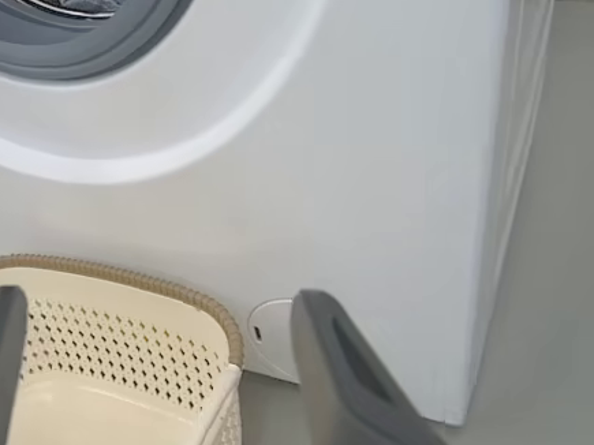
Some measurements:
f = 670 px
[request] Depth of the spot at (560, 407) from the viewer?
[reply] approximately 51.2 cm
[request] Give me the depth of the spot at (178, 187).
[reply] approximately 41.9 cm
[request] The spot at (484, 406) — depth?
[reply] approximately 51.5 cm
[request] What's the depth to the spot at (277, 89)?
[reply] approximately 34.9 cm
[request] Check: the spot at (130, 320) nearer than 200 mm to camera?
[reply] no
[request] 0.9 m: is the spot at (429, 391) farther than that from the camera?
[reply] no
